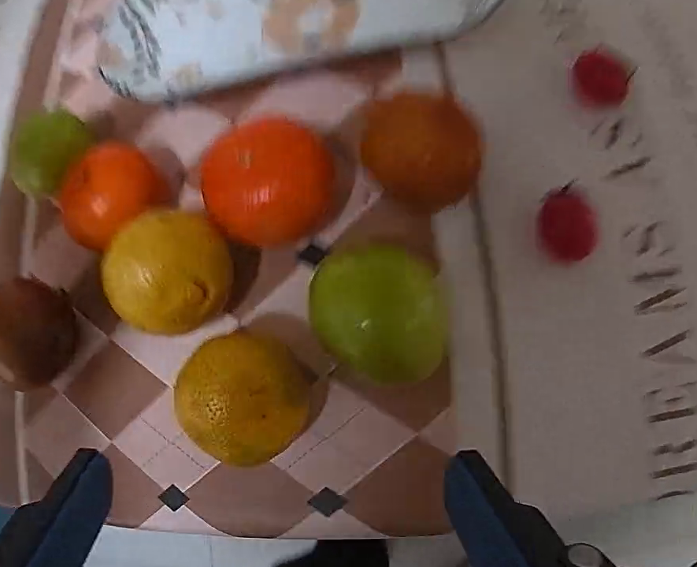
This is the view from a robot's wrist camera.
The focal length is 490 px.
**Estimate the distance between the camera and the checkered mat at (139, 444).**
22.6 cm.

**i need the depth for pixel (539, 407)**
19.6 cm.

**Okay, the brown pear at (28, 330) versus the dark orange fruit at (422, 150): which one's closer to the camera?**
The dark orange fruit.

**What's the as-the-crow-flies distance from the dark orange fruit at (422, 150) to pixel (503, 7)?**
14.5 cm.

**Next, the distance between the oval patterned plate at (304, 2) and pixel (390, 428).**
24.7 cm.

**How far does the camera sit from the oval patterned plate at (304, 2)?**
26.5 cm.

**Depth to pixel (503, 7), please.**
24.7 cm.

